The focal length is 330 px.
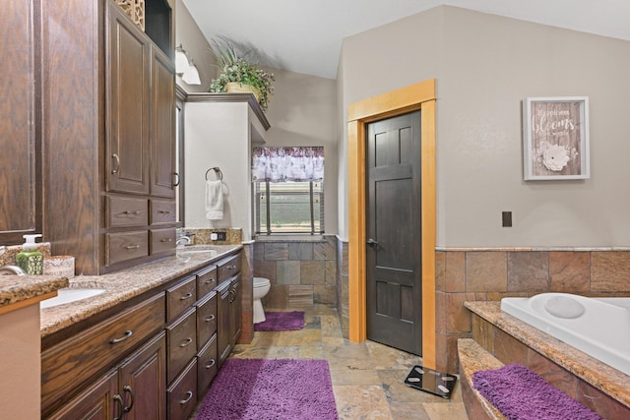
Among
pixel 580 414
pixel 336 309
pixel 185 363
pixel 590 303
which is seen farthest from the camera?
pixel 336 309

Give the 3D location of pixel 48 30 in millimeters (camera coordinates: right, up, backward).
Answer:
(-1209, 814, -1479)

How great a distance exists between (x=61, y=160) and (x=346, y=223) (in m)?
2.17

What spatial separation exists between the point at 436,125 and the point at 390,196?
0.69m

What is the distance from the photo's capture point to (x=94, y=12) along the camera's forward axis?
4.83 ft

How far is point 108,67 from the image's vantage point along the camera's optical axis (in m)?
1.52

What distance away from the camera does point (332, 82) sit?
4051 mm

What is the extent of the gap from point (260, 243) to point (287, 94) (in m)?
1.88

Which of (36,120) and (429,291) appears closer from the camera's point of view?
(36,120)

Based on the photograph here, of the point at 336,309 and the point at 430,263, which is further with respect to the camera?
the point at 336,309

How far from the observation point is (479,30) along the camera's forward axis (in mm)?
2410

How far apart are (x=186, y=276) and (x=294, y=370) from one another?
119 centimetres

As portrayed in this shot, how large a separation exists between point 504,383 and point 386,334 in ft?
4.47

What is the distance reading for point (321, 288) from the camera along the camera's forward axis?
3936 millimetres

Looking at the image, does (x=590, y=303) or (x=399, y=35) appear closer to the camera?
(x=590, y=303)

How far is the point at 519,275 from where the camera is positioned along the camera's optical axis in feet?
7.79

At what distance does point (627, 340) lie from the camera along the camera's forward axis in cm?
198

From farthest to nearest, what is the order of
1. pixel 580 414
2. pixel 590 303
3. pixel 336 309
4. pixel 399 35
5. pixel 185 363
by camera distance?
pixel 336 309
pixel 399 35
pixel 590 303
pixel 185 363
pixel 580 414

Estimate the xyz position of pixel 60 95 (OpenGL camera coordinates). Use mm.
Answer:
(-1153, 517, -1476)

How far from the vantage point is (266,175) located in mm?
4027

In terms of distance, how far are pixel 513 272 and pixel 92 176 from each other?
2.69 m

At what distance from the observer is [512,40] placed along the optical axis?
2.40 m

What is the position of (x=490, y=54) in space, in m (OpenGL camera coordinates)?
(1.30, 1.15, -2.41)
